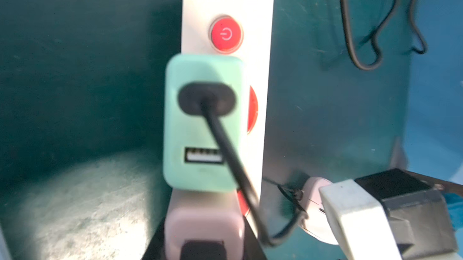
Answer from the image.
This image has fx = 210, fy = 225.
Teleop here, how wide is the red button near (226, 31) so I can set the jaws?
Approx. 15 millimetres
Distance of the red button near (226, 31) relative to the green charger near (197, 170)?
Approx. 60 millimetres
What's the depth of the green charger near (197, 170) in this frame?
Approx. 73 millimetres
